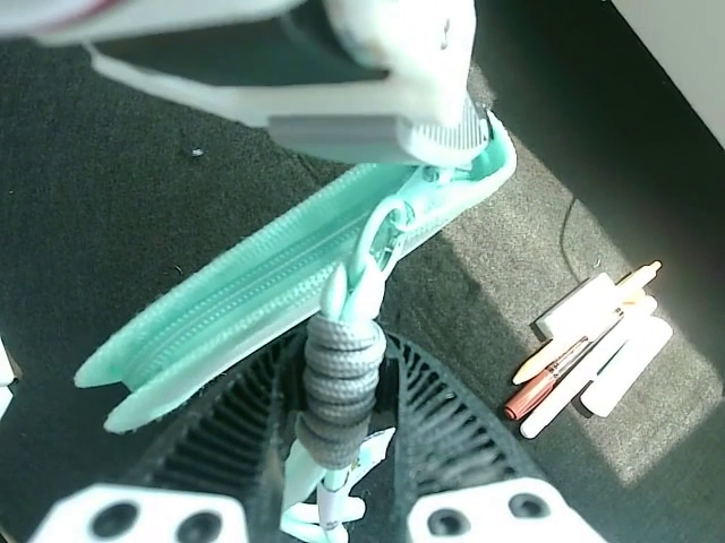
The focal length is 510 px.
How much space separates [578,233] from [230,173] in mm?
255

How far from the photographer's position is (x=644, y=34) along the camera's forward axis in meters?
0.41

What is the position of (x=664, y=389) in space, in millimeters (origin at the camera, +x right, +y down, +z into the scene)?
(220, 91, 371)

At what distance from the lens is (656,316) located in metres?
0.38

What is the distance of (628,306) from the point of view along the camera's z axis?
1.247 feet

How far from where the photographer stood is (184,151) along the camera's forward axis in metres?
0.33

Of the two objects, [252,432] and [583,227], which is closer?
[252,432]

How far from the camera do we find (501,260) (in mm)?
370

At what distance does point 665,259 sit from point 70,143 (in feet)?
1.39

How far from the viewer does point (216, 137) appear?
0.33m

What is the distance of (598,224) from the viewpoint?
1.282 feet

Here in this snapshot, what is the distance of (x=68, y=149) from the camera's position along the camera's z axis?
0.31 meters

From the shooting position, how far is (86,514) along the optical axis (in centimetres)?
7.1

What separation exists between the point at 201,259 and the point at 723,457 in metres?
0.39

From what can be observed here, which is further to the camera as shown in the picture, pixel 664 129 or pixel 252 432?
pixel 664 129

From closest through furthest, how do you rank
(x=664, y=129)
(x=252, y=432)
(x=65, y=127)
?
(x=252, y=432) → (x=65, y=127) → (x=664, y=129)

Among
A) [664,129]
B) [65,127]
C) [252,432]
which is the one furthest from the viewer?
[664,129]

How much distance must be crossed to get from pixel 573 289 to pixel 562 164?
0.318 ft

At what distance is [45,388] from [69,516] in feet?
0.86

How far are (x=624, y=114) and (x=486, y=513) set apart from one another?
0.42 metres

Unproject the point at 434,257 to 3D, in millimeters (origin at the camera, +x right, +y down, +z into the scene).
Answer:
(54, -4, 360)

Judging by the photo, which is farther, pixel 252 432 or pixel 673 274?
pixel 673 274

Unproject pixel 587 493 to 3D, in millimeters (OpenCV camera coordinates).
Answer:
(152, 153, 342)
